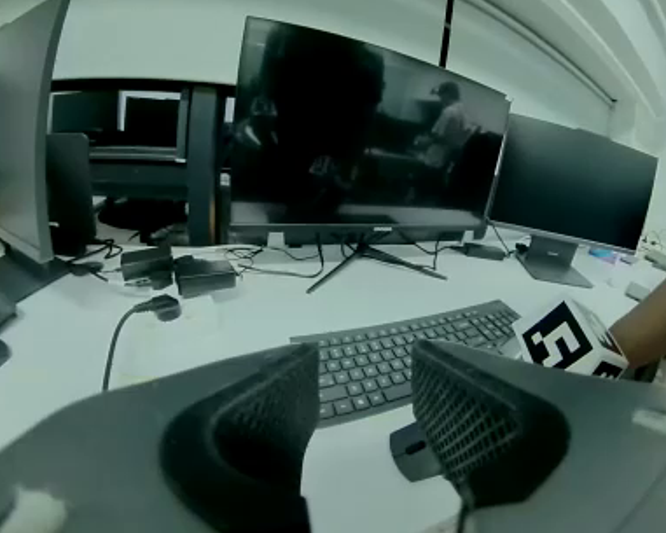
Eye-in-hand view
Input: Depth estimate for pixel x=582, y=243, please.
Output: 59.0 cm
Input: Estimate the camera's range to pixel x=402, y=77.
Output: 40.0 cm
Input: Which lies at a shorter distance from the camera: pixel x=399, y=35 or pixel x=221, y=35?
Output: Pixel x=221, y=35
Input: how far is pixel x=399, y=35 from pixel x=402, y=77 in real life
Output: 57.4 cm
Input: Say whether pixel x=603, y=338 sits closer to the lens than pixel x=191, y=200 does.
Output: Yes
